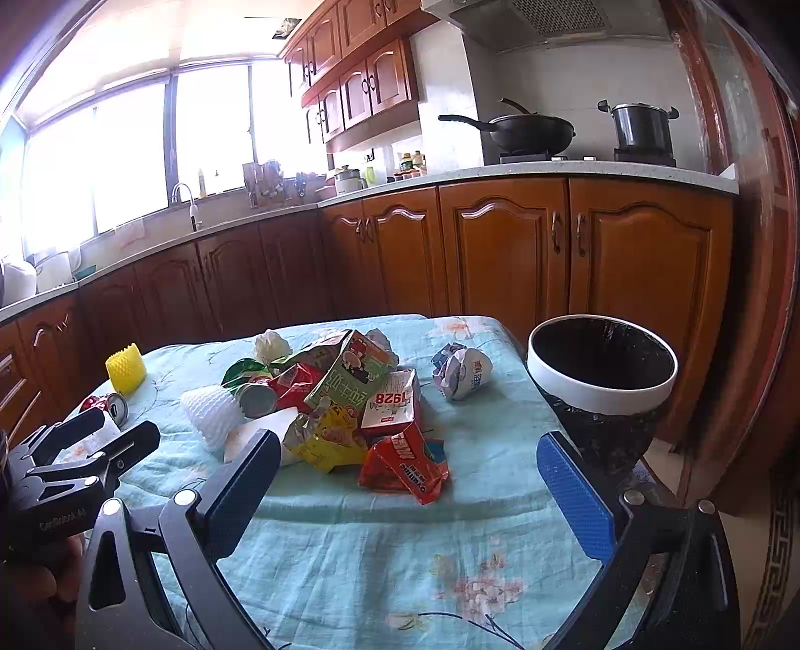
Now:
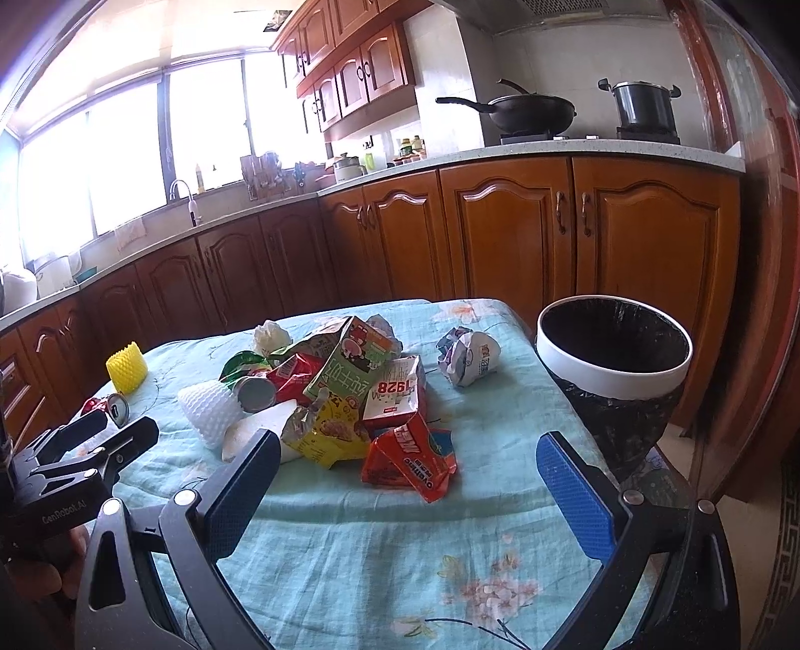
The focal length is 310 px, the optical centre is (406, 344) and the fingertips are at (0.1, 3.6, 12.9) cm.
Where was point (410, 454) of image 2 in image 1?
[406, 460]
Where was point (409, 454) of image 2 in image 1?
[405, 460]
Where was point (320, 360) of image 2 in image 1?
[320, 370]
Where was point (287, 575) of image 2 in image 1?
[286, 572]
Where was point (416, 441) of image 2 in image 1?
[412, 448]
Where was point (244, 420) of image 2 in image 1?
[246, 425]
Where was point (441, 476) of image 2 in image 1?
[434, 481]
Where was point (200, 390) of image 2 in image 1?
[203, 395]
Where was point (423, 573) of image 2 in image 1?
[416, 571]
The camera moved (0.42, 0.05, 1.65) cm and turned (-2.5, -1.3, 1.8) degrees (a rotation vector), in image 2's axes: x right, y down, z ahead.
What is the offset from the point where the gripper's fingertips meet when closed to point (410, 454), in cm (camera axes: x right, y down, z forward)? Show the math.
Same point in image 1: (406, 460)
Lens distortion: small
Corrected for the turn = (406, 460) rotated by (2.5, 1.3, -1.8) degrees = (416, 445)
Parallax in y = 445 − 454 = -9 px, too small to triangulate
Depth by eye ≈ 18.4 cm
Right of the camera ≈ 0.3 cm
Down from the camera ≈ 6.9 cm
Offset = (right, down, depth) − fingertips = (0.3, 6.9, 18.4) − (0.1, 3.6, 12.9) = (0.2, 3.3, 5.5) cm
If I closed now, would that point be between the fingertips? no
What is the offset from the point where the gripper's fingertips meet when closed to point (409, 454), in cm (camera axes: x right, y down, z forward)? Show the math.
Same point in image 1: (405, 460)
Lens distortion: small
Corrected for the turn = (405, 460) rotated by (2.5, 1.3, -1.8) degrees = (415, 445)
Parallax in y = 445 − 454 = -9 px, too small to triangulate
Depth by eye ≈ 18.4 cm
Right of the camera ≈ 0.2 cm
Down from the camera ≈ 6.9 cm
Offset = (right, down, depth) − fingertips = (0.2, 6.9, 18.4) − (0.1, 3.6, 12.9) = (0.1, 3.3, 5.5) cm
If I closed now, would that point be between the fingertips? no
